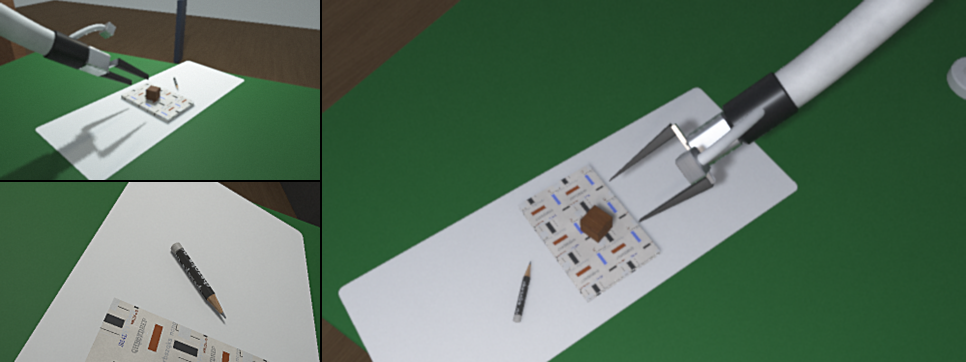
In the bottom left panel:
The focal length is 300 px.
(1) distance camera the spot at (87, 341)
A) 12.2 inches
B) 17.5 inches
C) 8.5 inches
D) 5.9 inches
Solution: C
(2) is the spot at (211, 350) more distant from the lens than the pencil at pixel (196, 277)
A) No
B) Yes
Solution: A
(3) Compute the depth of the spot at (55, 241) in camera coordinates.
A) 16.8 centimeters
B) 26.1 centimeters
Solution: B
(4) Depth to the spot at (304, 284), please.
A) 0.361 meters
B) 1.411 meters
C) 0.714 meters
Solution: A
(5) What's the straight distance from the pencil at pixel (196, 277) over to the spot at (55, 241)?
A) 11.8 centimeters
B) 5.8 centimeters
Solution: A
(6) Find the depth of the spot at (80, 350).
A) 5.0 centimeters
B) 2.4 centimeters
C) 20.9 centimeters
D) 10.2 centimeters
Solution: C
